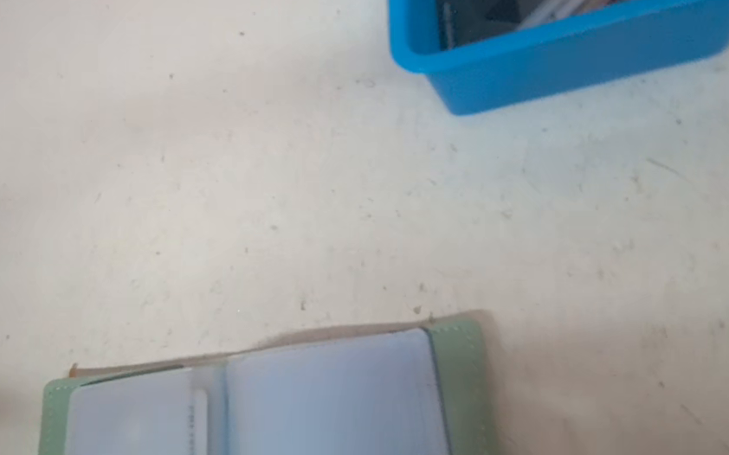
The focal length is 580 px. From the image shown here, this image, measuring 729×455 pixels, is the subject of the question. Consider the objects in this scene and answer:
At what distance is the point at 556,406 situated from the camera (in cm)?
15.7

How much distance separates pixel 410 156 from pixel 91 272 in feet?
0.439

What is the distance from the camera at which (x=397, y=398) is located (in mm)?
161

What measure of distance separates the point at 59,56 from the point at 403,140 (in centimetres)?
19.2

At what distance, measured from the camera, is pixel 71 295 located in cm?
22.2

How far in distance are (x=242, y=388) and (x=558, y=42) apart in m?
0.125

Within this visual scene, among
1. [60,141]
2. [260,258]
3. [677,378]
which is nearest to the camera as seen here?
[677,378]

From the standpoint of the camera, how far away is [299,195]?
204 mm

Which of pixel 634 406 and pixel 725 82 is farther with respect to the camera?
pixel 725 82

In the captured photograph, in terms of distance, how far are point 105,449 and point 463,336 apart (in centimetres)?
12.1

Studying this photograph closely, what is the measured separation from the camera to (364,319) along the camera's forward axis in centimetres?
18.1

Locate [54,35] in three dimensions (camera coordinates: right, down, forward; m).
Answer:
(-0.162, -0.093, 0.286)

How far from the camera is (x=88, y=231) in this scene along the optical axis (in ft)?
0.757

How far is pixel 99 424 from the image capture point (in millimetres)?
185

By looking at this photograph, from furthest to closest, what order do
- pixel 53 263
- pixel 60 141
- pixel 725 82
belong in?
pixel 60 141
pixel 53 263
pixel 725 82

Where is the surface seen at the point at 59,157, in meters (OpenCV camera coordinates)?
(-0.142, -0.030, 0.253)

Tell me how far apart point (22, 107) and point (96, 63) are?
4.7 cm

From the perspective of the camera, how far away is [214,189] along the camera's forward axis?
0.712 feet

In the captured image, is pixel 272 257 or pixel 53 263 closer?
pixel 272 257

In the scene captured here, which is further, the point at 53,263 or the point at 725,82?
the point at 53,263

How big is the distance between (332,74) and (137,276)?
0.103 m

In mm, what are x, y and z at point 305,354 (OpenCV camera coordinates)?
(-19, 36, 172)

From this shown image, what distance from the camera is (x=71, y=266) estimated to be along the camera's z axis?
0.746 feet
